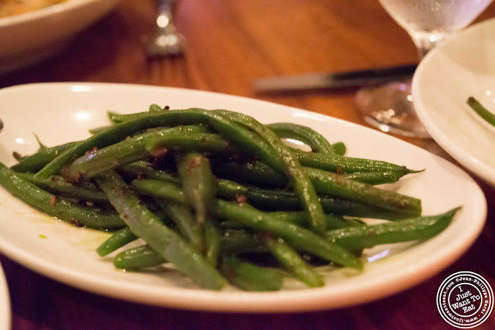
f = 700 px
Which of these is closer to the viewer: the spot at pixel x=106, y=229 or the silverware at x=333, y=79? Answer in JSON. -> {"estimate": "spot at pixel x=106, y=229"}
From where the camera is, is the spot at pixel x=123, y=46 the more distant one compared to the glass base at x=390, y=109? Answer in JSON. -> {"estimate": true}
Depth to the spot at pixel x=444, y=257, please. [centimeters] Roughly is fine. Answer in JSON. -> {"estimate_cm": 32}
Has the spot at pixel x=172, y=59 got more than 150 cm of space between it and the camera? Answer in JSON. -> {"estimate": false}
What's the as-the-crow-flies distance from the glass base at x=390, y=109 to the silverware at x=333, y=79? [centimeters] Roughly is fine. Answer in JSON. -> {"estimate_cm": 6}
